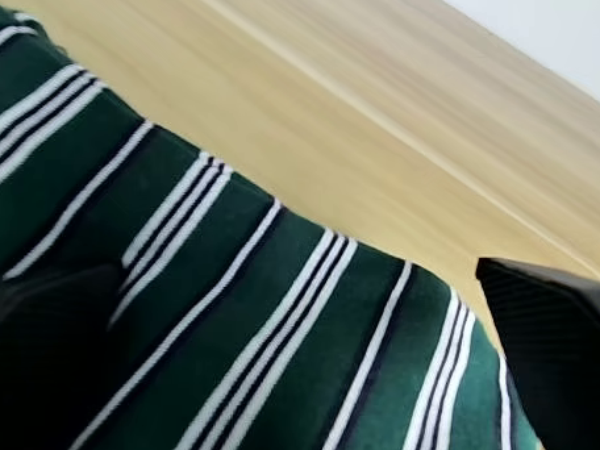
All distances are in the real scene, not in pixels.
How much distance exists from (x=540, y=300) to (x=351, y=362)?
48 millimetres

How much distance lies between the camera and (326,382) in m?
0.100

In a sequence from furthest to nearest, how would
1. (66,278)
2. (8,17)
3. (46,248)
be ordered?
(8,17) → (46,248) → (66,278)

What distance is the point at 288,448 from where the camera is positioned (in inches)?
3.57

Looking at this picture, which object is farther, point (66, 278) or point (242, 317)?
point (242, 317)

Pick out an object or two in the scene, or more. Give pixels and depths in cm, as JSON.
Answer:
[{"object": "striped T-shirt", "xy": [176, 321], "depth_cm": 9.5}]

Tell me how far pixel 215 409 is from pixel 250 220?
52mm

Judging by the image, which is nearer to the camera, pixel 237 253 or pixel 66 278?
pixel 66 278

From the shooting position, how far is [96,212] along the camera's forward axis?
0.330ft

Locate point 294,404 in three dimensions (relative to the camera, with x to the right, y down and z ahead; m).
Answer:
(-0.001, 0.043, 0.095)

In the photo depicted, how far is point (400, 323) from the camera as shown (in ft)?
0.383

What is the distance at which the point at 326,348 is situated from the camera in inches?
4.14

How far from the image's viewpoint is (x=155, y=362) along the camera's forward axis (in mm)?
89

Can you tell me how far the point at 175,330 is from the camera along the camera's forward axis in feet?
0.308

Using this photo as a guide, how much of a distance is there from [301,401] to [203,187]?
0.065 m

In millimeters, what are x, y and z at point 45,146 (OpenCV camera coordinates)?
(-70, -22, 104)

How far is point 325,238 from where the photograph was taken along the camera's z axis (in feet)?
0.414

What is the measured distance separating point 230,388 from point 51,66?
110 millimetres
